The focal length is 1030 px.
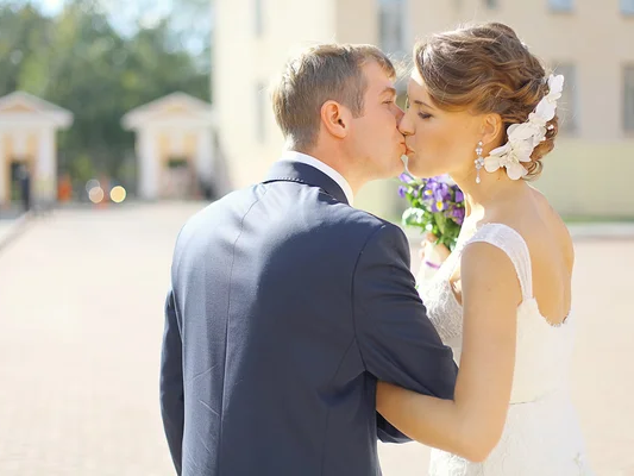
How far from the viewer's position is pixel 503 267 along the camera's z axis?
7.46ft

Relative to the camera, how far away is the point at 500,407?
7.12 feet

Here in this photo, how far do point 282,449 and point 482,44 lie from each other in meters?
1.06

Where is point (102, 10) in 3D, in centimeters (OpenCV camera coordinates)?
(-1473, -1567, 7111)

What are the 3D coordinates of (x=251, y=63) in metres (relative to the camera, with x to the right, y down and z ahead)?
(-2.51, -6.69, 39.61)

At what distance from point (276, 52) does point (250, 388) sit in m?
34.6

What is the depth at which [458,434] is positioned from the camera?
7.02 ft

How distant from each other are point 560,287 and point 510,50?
0.58 metres

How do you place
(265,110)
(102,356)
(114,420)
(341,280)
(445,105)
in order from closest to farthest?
1. (341,280)
2. (445,105)
3. (114,420)
4. (102,356)
5. (265,110)

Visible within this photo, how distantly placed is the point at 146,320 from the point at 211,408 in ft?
32.6

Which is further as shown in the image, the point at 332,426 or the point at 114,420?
the point at 114,420

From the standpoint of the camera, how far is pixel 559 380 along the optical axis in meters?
2.60

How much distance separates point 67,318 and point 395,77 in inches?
412

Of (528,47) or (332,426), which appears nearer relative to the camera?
(332,426)

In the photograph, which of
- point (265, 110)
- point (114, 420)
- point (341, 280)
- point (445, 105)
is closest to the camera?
point (341, 280)

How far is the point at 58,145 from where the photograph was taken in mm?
63777

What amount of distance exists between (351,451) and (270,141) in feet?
112

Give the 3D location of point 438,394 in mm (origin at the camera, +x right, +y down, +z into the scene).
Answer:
(252, 324, 2139)

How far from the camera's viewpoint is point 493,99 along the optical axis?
2.49m

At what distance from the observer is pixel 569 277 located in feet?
8.64

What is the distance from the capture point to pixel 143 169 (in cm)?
5394

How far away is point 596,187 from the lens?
33027mm

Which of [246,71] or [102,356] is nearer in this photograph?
[102,356]
